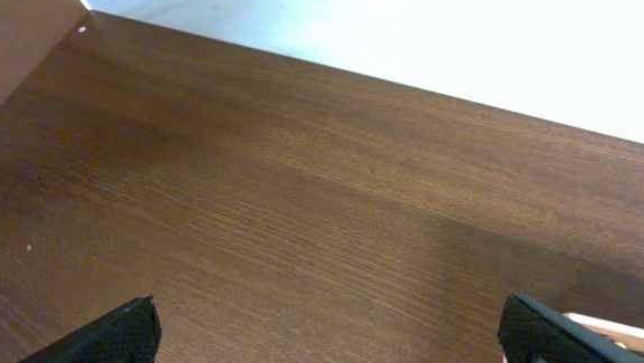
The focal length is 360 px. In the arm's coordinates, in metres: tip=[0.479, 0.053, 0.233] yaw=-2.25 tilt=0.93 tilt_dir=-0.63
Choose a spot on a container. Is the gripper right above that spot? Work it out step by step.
Container: at (633, 332)
Spot straight below the gripper: (350, 355)
Gap right in the image ≈ 0.172 m
Gap up in the image ≈ 0.008 m
Image right, in the arm's axes = (cos(yaw), sin(yaw)) = (cos(-2.25), sin(-2.25)) = (-0.628, -0.778)
Image up, in the arm's axes = (-sin(yaw), cos(yaw)) = (0.778, -0.628)
Move = gap right × image right + gap up × image up = 0.172 × (-0.628, -0.778) + 0.008 × (0.778, -0.628) = (-0.102, -0.139) m
New position = tip + move = (0.479, 0.053) + (-0.102, -0.139) = (0.377, -0.086) m
Distance to move = √((-0.102)² + (-0.139)²) = 0.172 m
Lined up (within 0.02 m)? 0.172 ≥ 0.02, so no
